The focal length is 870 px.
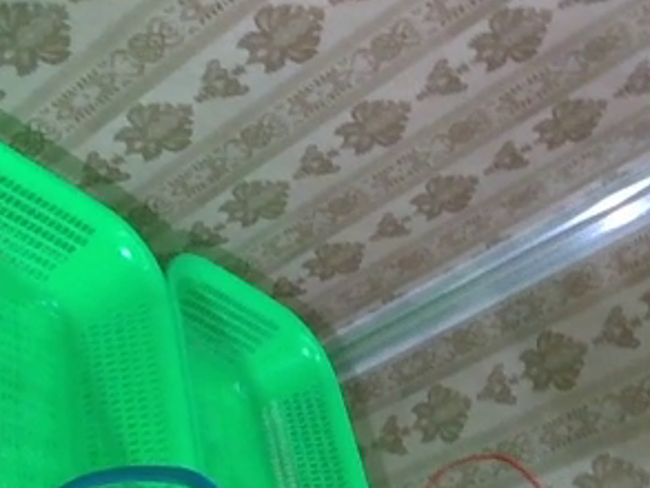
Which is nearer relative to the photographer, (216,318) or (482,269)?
(216,318)

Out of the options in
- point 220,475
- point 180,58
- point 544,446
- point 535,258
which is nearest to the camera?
point 180,58

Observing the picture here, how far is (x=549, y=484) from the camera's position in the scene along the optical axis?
87.9cm

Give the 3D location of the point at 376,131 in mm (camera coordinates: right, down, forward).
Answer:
(44, -101, 789)

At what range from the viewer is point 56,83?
65.4 cm

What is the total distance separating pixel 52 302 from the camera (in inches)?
28.31

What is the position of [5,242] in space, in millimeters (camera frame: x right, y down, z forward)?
(-258, -1, 674)

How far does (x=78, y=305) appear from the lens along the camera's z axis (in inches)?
28.43

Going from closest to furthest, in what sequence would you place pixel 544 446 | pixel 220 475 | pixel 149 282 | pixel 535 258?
pixel 149 282, pixel 220 475, pixel 544 446, pixel 535 258

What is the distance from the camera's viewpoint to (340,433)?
0.878m

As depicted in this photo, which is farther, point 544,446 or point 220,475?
point 544,446

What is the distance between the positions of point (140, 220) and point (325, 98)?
0.210 meters

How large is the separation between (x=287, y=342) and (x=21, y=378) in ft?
1.077

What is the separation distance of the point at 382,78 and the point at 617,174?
0.321m

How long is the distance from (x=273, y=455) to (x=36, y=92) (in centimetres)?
45.0

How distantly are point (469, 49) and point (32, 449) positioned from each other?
475 millimetres

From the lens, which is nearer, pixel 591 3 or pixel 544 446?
pixel 591 3

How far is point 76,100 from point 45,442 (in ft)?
0.880

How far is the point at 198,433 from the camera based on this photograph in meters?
0.649

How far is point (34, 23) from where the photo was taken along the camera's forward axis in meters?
0.606

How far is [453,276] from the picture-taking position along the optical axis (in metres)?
0.994

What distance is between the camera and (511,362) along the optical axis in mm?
954

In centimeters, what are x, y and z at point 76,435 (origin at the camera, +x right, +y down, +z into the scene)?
(-19.6, 15.1, 66.2)
